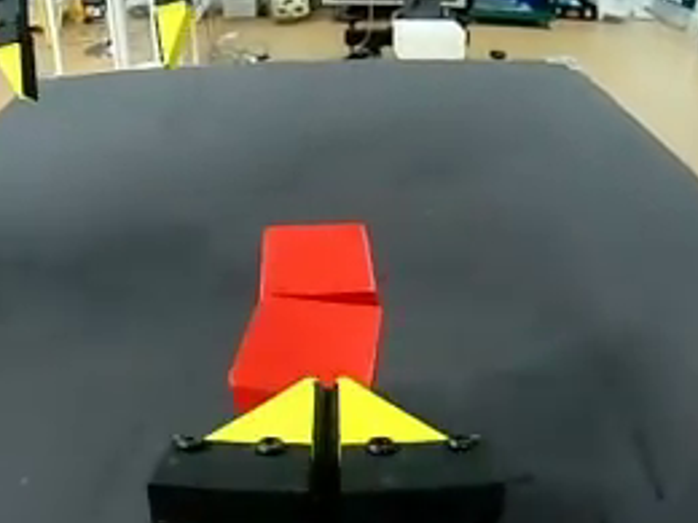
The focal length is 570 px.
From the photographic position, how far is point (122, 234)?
35.8cm

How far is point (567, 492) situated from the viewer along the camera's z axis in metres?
0.214

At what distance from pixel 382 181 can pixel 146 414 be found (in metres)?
0.246

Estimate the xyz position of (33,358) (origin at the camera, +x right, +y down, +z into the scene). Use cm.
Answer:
(-16.7, 5.7, 26.8)

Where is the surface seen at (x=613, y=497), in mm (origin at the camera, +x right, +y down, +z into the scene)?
(111, 104, 209)

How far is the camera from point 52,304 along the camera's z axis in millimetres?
301

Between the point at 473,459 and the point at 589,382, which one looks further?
the point at 589,382

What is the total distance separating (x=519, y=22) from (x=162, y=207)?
3.854 m

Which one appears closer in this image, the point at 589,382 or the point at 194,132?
the point at 589,382

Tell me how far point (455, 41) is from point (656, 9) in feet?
9.415

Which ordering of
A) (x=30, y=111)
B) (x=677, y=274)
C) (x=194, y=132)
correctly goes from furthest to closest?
(x=30, y=111), (x=194, y=132), (x=677, y=274)

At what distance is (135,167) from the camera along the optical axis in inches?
17.01

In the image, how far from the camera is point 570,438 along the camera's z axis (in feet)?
0.774

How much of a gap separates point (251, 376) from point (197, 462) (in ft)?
0.116

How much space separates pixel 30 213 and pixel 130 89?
24.4 centimetres

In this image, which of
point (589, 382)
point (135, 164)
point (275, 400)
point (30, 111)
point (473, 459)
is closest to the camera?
point (473, 459)

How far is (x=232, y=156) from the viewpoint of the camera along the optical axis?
1.461 ft

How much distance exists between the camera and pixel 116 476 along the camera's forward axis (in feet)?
0.718

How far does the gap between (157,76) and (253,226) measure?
0.337 meters

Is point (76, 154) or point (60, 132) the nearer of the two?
point (76, 154)

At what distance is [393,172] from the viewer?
42.5cm

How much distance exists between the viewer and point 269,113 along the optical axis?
51.2cm

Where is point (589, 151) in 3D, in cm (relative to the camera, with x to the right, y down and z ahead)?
(20.9, -9.1, 45.5)
